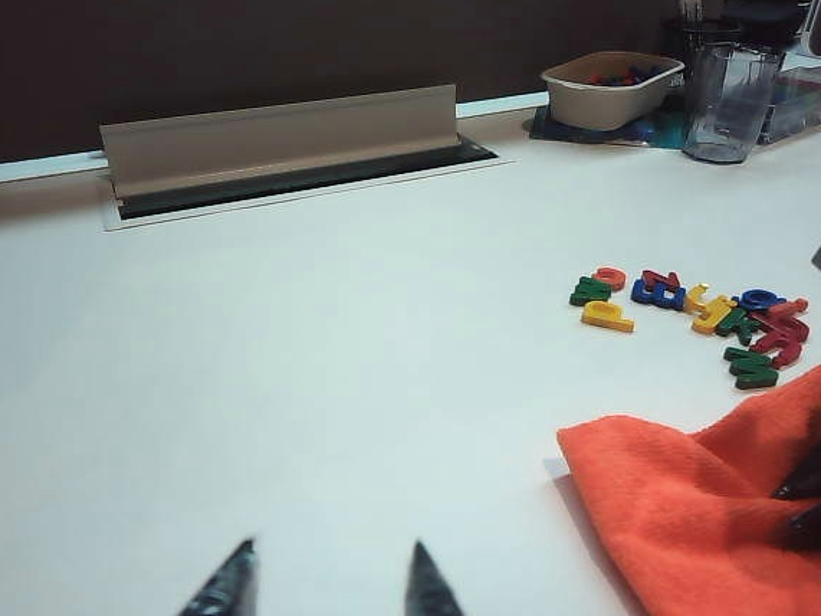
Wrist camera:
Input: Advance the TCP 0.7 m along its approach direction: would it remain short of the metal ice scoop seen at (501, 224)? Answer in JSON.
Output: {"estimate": null}
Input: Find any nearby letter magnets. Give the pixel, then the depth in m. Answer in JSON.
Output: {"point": [700, 318], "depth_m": 0.415}
